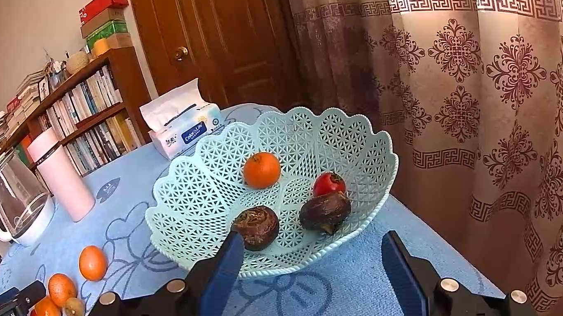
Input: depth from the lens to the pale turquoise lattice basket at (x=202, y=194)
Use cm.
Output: 24.8 centimetres
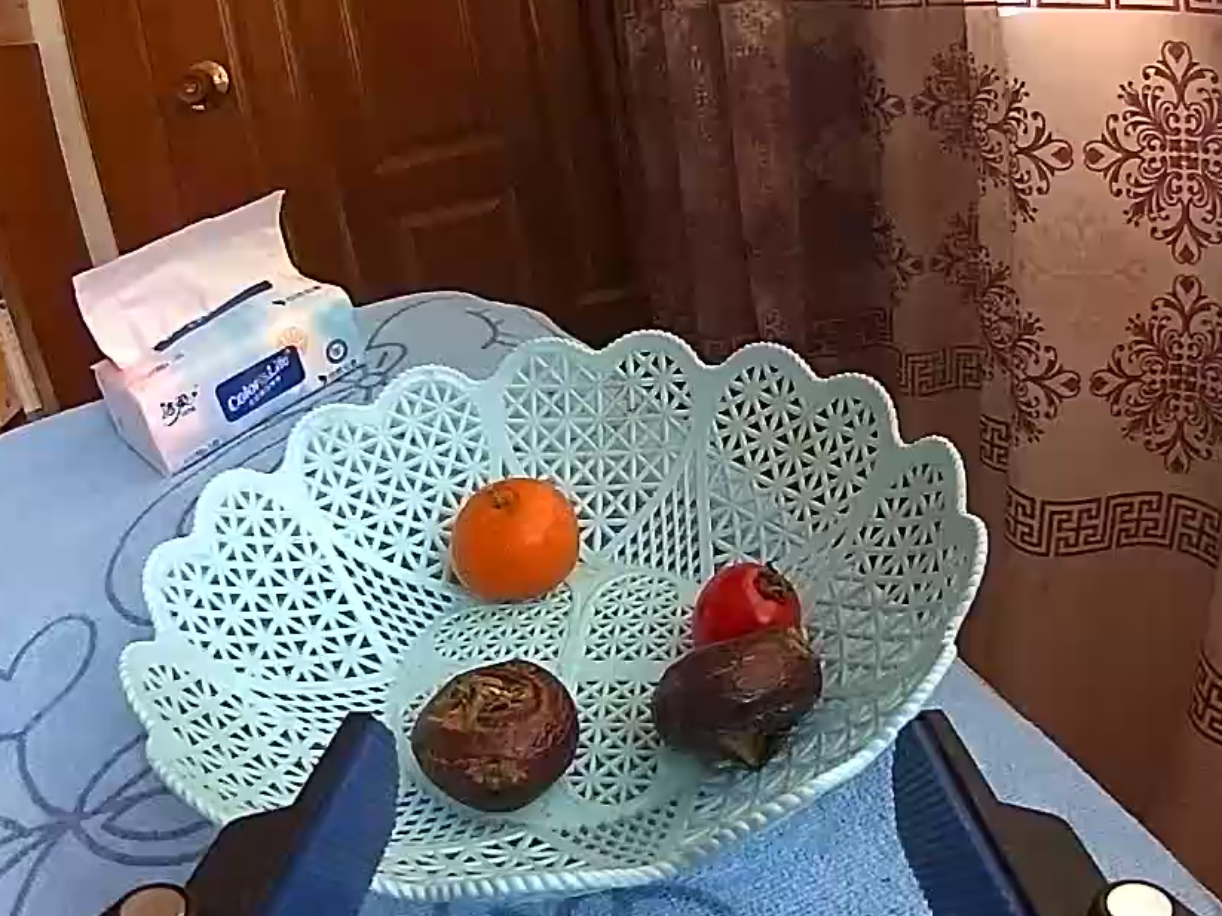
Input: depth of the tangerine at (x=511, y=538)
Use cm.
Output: 26.6 centimetres
